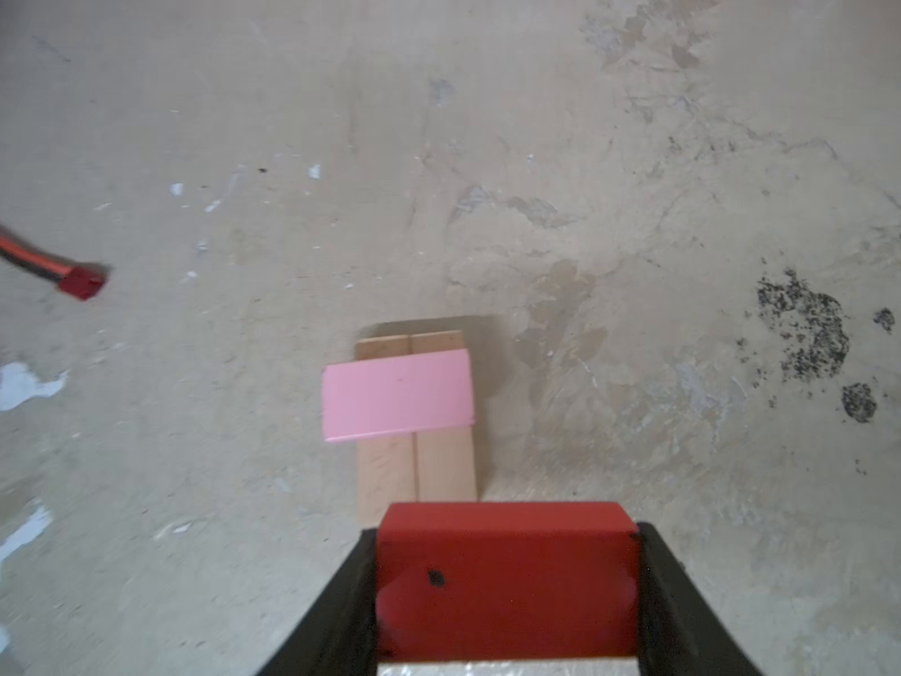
Prompt: In the robot's view, is the pink block at <396, 395> wider than 6 cm?
Response: No.

Prompt: In camera terms, the target is the red block at <502, 581>: what left/right, up/down and forward/back move should the pink block at <396, 395> make to get there?
Response: 4.2 cm to the right; 2.8 cm down; 6.9 cm back.

